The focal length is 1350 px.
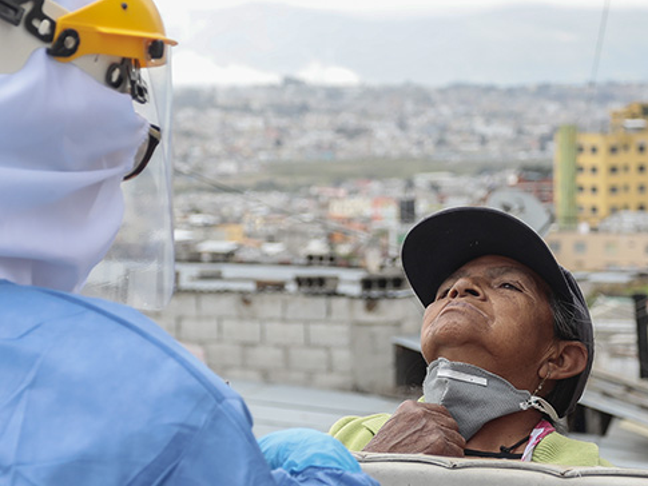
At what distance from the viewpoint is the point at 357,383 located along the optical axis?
1678cm

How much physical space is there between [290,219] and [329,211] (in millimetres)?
16251

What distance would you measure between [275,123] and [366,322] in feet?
150

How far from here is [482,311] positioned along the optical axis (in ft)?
8.86

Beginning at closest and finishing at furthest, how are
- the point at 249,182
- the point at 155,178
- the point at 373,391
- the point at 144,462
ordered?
the point at 144,462
the point at 155,178
the point at 373,391
the point at 249,182

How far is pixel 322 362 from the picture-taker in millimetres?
16881

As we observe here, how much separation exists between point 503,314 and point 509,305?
3 cm

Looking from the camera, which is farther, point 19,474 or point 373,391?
point 373,391

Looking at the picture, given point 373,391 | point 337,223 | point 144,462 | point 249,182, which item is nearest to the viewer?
point 144,462

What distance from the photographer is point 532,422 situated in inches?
106

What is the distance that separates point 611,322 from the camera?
122ft

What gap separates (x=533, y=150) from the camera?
216 ft

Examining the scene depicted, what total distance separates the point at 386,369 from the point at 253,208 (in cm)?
2507

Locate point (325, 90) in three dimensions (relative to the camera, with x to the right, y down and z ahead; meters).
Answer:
(0.14, -8.32, 74.48)

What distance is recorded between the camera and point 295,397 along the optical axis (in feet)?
51.6

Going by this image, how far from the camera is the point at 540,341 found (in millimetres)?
2736

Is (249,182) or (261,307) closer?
(261,307)

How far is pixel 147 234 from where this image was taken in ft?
5.89

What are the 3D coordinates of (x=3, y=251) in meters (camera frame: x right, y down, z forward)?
(-0.34, 0.01, 1.47)

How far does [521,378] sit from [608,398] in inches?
557

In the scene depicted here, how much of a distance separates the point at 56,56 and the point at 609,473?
1119 millimetres

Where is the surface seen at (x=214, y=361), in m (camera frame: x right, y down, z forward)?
(-1.44, 1.57, 18.02)

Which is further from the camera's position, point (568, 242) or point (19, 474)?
point (568, 242)
